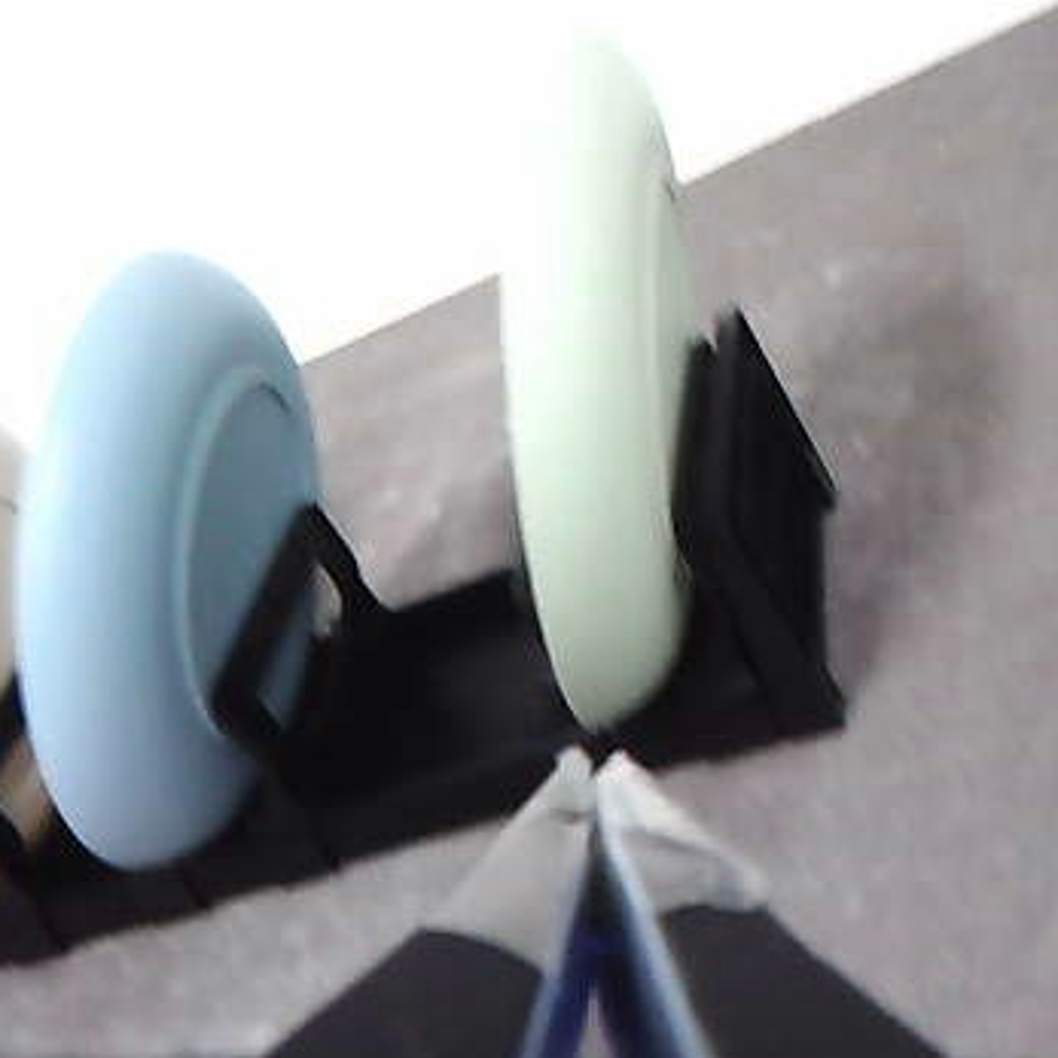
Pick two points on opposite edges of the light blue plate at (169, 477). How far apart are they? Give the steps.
Actual size ≈ 18.3 cm
Edge pixels: (90, 849), (219, 272)
Size in the image = √((219 − 90)² + (849 − 272)²) = 591 px
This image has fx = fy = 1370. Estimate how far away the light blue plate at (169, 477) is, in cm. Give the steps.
Depth = focal length × actual size / size in the image = 1370 × 18.3 / 591 = 42.4 cm
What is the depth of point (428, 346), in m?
0.785
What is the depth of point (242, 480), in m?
0.446
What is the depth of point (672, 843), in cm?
11.2
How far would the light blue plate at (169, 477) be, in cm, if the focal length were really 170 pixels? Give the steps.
Depth = focal length × actual size / size in the image = 170 × 18.3 / 591 = 5.3 cm
